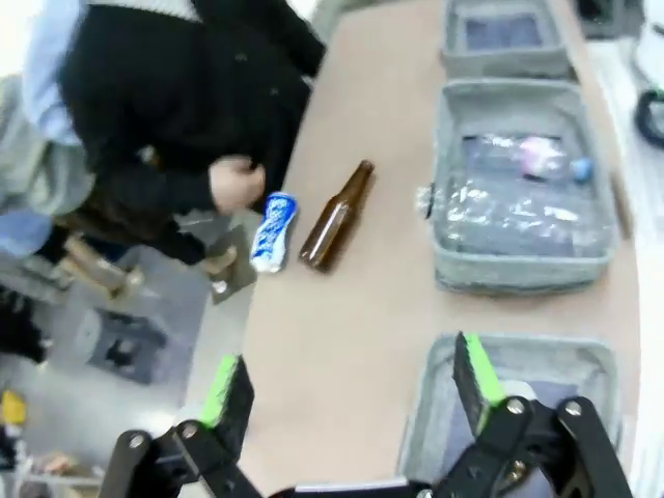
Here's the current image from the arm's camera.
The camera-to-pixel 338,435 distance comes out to 19 in.
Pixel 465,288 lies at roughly 18 in from the camera.
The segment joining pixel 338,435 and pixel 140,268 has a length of 90 in.
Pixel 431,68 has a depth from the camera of 26 in.
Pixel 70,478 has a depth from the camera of 58 in.
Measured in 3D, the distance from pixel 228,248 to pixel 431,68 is 61 in.
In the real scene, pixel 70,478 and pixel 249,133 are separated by 84 in, point to point.
